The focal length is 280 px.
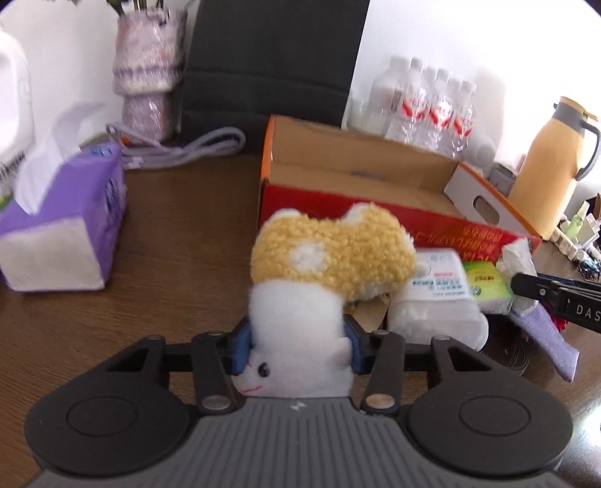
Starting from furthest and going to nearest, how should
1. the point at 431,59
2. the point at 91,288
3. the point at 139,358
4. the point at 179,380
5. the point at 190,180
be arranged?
the point at 431,59 → the point at 190,180 → the point at 91,288 → the point at 179,380 → the point at 139,358

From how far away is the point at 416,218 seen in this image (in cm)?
20.1

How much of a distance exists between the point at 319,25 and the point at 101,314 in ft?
1.433

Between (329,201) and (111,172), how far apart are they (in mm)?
181

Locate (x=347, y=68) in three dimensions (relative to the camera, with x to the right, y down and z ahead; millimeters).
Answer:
(72, -272, 351)

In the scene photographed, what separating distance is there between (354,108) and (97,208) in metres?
0.461

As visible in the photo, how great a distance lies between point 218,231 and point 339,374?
0.182 meters

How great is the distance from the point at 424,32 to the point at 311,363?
60.1 centimetres

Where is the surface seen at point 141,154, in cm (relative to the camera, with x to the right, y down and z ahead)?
(-23.0, -14.1, 34.7)

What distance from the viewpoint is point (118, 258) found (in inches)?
7.82

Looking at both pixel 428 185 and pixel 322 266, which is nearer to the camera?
pixel 322 266

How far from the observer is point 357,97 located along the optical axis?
48.3 cm

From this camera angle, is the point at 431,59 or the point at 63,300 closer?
the point at 63,300

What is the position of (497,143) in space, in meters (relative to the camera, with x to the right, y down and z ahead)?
(0.497, -0.270, 0.534)

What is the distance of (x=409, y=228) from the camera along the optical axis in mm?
206

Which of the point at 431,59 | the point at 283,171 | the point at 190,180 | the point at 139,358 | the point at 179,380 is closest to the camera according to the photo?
the point at 139,358

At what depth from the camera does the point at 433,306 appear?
0.521 feet

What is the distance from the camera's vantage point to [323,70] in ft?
1.160

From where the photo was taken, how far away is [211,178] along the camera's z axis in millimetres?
330

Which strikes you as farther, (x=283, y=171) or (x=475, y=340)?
(x=283, y=171)

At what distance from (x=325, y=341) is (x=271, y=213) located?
0.371ft

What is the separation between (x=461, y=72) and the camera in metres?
0.431

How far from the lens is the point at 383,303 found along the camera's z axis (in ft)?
0.558
